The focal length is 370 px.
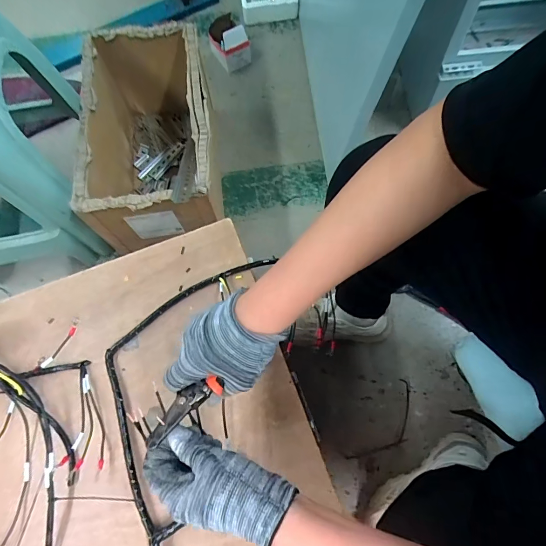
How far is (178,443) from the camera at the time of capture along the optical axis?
1.100 ft

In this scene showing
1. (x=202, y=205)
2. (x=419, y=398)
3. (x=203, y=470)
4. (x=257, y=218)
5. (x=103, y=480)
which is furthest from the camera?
(x=257, y=218)

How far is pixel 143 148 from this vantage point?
95.7cm

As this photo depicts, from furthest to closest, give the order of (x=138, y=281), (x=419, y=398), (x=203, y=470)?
(x=419, y=398) > (x=138, y=281) > (x=203, y=470)

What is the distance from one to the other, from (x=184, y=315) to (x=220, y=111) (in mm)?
708

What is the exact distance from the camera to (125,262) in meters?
0.559

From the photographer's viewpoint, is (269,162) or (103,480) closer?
(103,480)

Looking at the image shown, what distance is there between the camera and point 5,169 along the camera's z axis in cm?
59.8

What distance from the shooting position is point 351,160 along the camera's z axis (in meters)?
0.445

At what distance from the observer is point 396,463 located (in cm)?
70.2

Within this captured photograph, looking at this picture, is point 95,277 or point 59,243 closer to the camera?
point 95,277

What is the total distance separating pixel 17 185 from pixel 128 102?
0.446 m

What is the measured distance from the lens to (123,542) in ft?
1.416

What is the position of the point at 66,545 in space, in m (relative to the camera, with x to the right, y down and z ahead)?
(-0.245, 0.323, 0.434)

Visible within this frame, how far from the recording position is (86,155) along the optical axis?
26.55 inches

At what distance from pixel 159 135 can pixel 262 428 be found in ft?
2.670

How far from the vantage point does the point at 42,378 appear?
1.644 feet

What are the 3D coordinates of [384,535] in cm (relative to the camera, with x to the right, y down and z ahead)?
(8.7, 20.6, 28.8)

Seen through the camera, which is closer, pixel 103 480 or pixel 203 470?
pixel 203 470

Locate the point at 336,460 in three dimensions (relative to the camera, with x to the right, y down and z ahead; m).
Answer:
(0.124, 0.367, 0.713)

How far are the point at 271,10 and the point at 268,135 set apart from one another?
1.443 ft

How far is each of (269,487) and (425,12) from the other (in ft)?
2.242

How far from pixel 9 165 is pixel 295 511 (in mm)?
657
